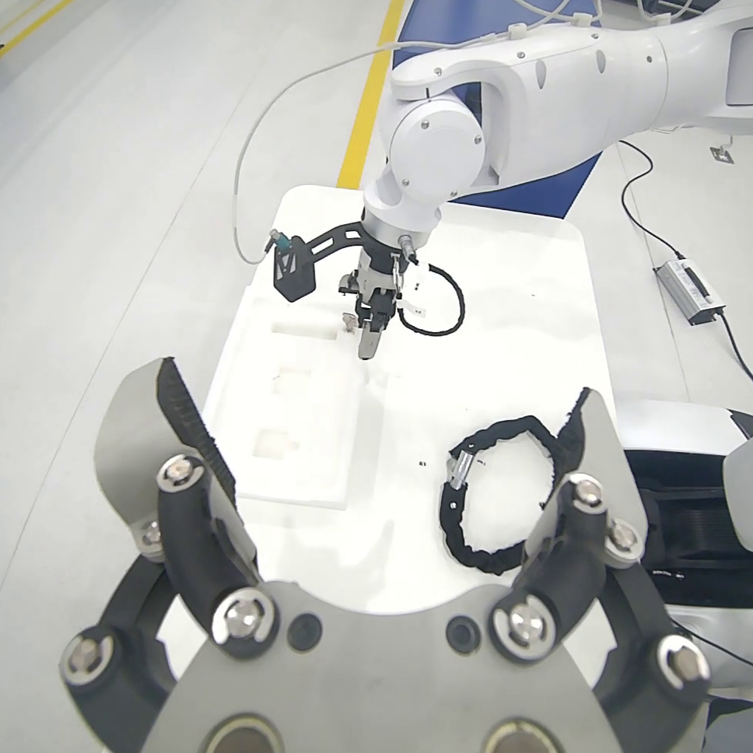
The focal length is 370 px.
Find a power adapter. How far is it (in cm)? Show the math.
Location: (699, 303)
Endpoints: (670, 261), (712, 320)
Span in pixels = sqrt((712 - 670)^2 + (320 - 261)^2) = 72 px
True span: about 28.4 cm
Distance from the camera = focal length * true span / span in pixels = 370 * 28.4 / 72 = 145.9 cm
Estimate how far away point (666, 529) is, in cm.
79.4
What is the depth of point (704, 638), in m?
0.62
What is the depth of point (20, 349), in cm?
119.4
